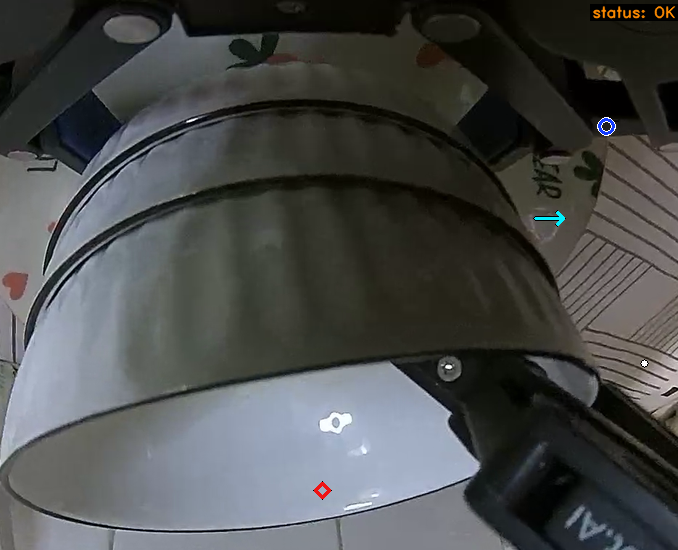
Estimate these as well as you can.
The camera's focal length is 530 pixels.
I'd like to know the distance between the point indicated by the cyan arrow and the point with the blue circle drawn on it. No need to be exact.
9 cm

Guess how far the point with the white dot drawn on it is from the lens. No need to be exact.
37 cm

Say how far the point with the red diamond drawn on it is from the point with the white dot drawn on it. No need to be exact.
33 cm

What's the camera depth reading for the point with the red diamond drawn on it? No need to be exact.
14 cm

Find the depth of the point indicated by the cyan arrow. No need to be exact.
16 cm

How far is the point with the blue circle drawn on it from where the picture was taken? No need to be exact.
8 cm

